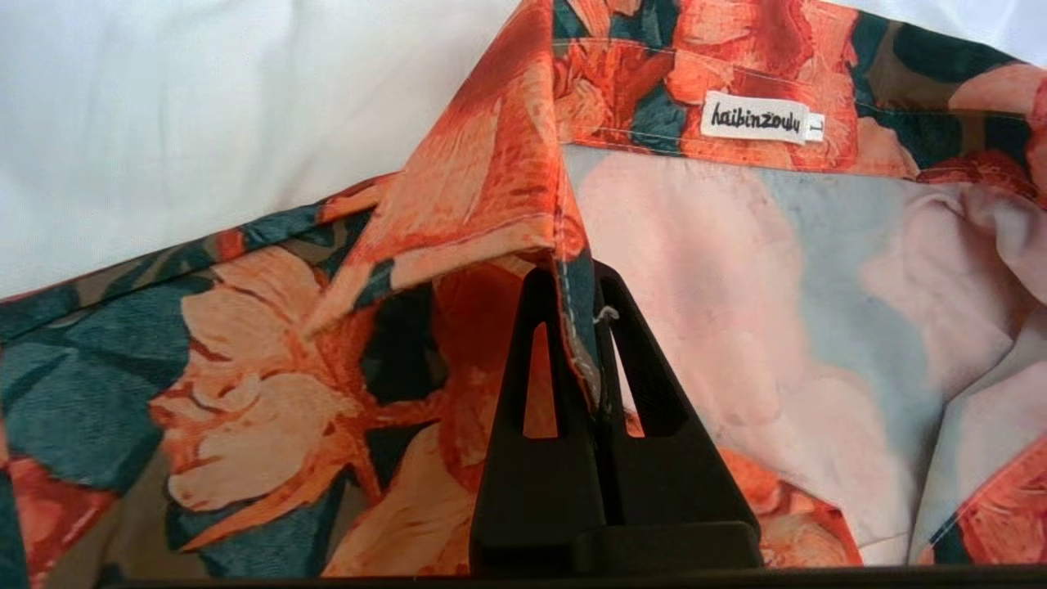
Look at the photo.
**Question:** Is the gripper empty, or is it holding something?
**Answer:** The gripper is closed on an edge of the patterned fabric.

**Question:** How wide should I open the fingers to get around the small white label at pixel x=755, y=118?
**Answer:** Width-wise, the small white label at pixel x=755, y=118 comes in at 1.4 centimetres.

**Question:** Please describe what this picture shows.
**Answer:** A black two-fingered gripper pinches the edge of a garment with a red, orange and dark green floral print, lying on a white surface.

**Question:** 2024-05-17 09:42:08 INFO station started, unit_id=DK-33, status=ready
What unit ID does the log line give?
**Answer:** DK-33

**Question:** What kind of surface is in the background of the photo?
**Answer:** The background is a plain white surface.

